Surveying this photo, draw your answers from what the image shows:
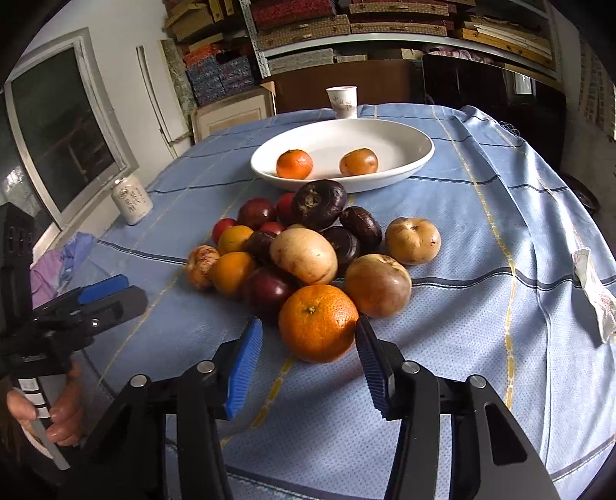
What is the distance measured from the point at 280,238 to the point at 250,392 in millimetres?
102

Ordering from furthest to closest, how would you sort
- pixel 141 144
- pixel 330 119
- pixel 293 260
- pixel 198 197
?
pixel 141 144 → pixel 330 119 → pixel 198 197 → pixel 293 260

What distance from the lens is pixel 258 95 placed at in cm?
113.4

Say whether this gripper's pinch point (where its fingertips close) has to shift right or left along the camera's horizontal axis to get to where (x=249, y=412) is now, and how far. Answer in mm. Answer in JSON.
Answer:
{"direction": "left", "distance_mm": 37}

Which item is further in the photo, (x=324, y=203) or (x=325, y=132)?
(x=325, y=132)

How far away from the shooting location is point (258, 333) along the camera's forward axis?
4.38 inches

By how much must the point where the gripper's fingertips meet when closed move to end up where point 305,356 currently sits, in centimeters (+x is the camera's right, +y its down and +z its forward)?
(-0.3, 1.6, -0.5)

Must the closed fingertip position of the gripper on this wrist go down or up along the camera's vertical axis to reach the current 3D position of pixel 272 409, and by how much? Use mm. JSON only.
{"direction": "down", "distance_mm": 49}

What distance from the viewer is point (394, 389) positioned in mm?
69

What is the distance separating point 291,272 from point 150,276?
0.20 m

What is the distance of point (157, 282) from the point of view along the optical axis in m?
0.23

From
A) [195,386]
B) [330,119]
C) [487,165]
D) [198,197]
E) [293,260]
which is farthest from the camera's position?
[330,119]

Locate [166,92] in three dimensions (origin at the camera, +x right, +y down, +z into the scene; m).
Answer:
(-0.968, -1.150, 1.074)

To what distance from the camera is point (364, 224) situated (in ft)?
0.58

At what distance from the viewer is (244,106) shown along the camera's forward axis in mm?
1190

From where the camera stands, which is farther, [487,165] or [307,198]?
[487,165]

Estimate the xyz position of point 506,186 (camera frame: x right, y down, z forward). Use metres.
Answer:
(0.240, -0.093, 0.203)

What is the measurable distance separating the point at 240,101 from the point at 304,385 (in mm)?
1558

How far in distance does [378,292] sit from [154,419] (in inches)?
4.92

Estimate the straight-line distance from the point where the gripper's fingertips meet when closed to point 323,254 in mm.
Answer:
43

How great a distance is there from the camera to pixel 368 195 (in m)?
0.25

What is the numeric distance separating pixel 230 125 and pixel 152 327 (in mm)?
1494

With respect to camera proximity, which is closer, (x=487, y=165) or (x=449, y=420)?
(x=449, y=420)

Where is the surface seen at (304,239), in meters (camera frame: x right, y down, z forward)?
(-0.003, -0.014, 0.143)

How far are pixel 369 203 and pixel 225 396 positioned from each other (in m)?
0.23

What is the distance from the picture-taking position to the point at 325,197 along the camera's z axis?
0.19 m

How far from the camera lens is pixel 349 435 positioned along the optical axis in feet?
0.32
